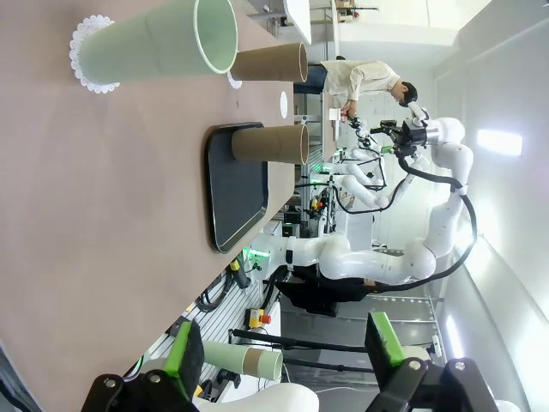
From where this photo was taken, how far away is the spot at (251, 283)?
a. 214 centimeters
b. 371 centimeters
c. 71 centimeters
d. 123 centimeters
d. 123 centimeters
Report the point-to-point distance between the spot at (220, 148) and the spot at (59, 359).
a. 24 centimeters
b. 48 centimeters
b. 48 centimeters
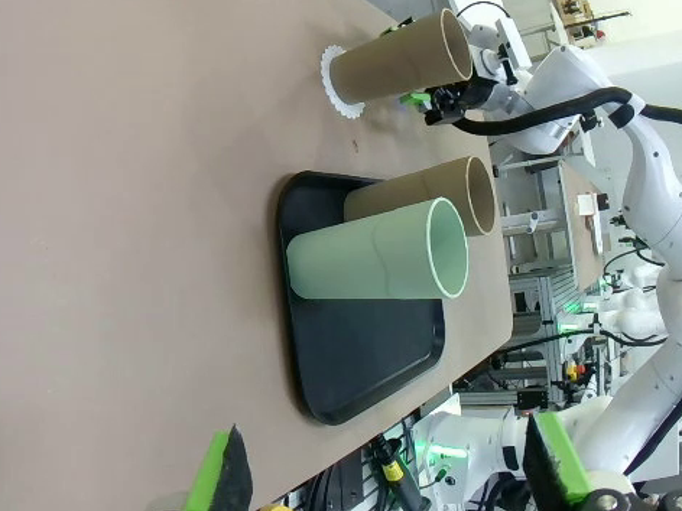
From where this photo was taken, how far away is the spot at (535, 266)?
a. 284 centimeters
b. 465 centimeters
a. 284 centimeters
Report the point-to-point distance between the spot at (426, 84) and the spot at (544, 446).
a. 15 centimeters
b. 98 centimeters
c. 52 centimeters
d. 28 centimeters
c. 52 centimeters
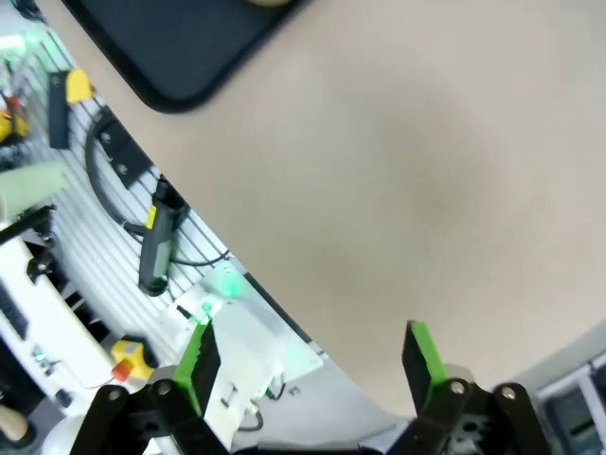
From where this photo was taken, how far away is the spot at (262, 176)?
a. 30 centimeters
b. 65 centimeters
a. 30 centimeters
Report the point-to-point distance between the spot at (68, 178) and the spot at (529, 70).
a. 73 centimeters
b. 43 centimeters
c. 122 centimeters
a. 73 centimeters
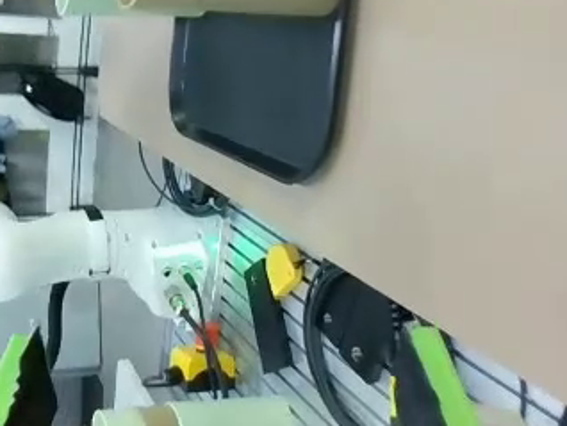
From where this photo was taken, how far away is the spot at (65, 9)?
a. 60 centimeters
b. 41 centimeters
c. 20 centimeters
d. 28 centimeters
a. 60 centimeters
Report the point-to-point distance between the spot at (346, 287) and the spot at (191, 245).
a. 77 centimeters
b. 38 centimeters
b. 38 centimeters
